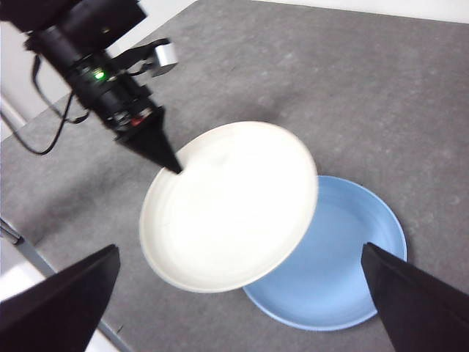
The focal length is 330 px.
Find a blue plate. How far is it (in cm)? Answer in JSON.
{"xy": [345, 279], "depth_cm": 37.8}
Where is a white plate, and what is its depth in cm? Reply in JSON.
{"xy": [226, 206], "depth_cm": 35.4}
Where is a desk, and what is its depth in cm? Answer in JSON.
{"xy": [380, 95], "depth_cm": 55.3}
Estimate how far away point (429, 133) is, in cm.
48.4
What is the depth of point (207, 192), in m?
0.37
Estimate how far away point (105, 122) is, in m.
0.33
